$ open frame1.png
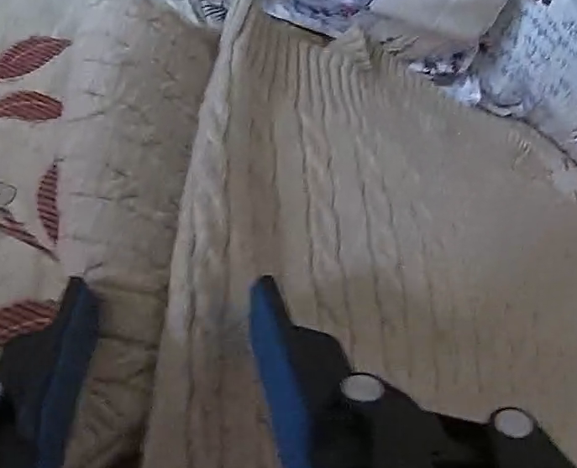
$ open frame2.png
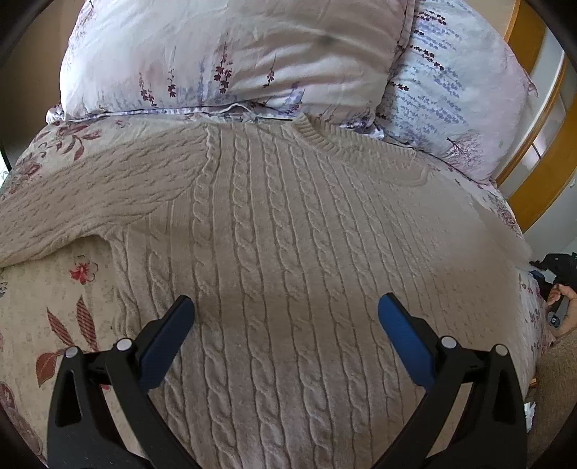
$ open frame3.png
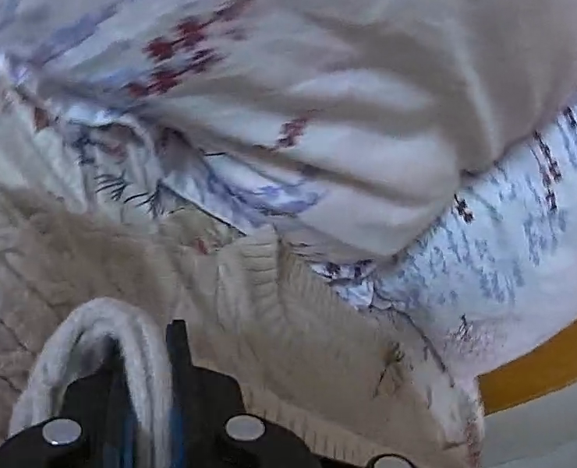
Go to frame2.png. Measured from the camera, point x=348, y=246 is 0.169 m away.
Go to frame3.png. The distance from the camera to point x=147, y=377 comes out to 0.089 m.
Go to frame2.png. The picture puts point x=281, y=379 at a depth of 0.102 m.
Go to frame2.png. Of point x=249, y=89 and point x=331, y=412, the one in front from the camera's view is point x=331, y=412.
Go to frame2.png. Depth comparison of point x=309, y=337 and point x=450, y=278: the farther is point x=450, y=278.
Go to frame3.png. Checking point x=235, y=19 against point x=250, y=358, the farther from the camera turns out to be point x=250, y=358.
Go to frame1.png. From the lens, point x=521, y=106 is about 0.421 m away.
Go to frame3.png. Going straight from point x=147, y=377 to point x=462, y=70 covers 0.164 m.
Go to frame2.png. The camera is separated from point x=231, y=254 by 0.139 m.
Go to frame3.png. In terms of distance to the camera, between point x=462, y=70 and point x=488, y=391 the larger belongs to point x=488, y=391.
